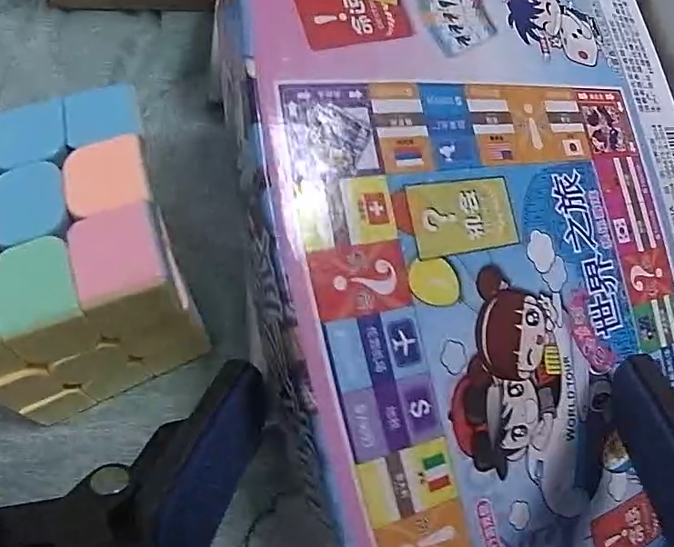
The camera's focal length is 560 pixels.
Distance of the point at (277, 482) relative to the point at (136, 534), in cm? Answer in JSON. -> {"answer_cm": 7.9}
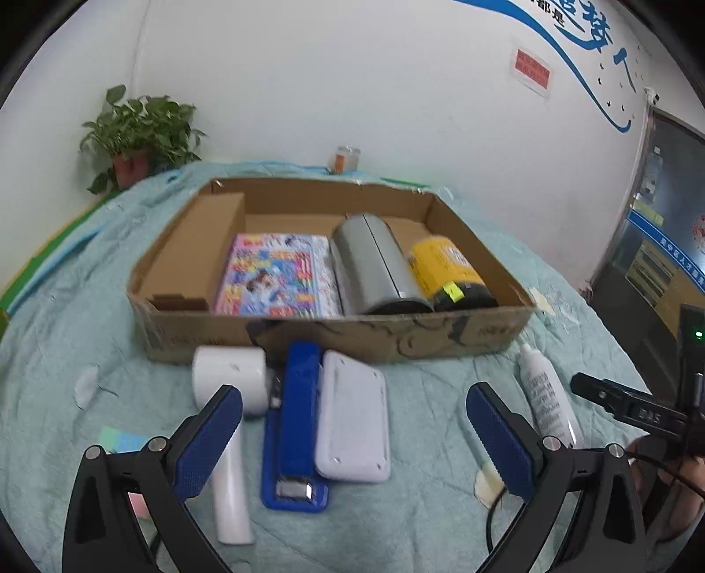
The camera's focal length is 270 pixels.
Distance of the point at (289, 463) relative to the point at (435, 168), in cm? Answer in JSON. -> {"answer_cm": 118.8}
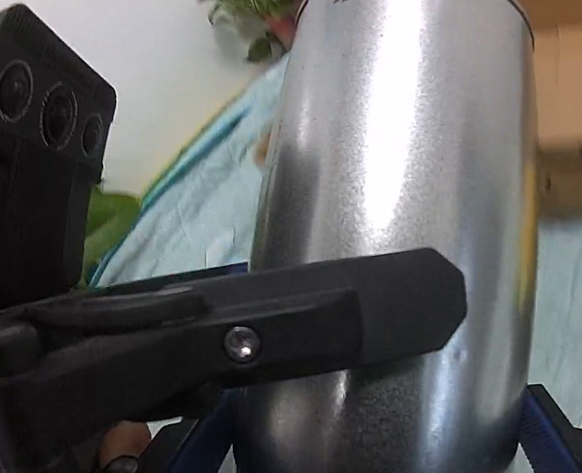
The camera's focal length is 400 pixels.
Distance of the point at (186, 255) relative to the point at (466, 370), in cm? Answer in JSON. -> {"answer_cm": 48.4}
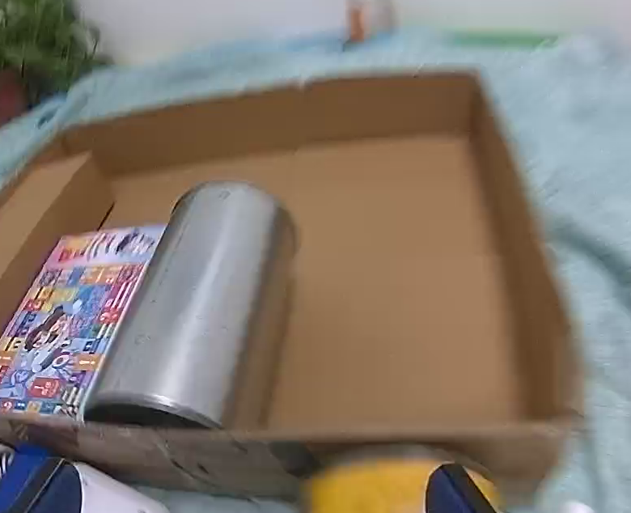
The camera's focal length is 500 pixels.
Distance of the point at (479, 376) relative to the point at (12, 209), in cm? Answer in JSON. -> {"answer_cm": 38.7}
